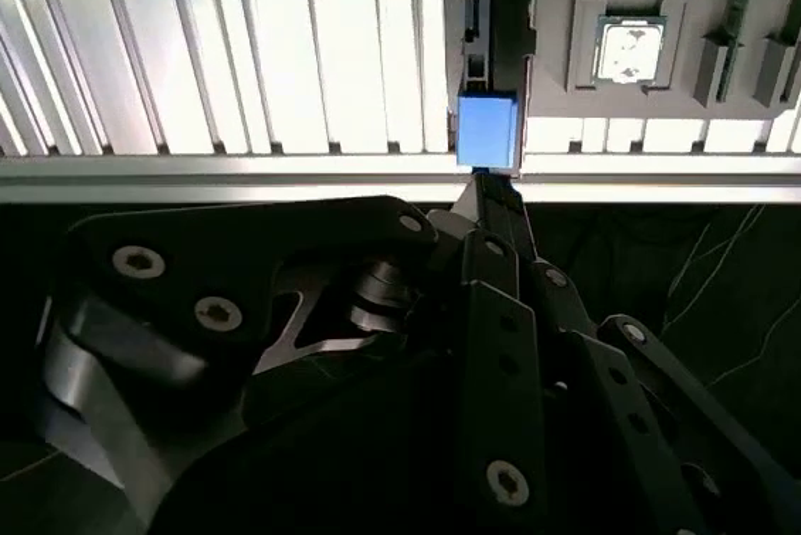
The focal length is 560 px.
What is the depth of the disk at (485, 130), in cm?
20.2
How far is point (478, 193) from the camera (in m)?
0.156
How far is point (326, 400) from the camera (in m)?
0.074
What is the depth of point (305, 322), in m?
0.103
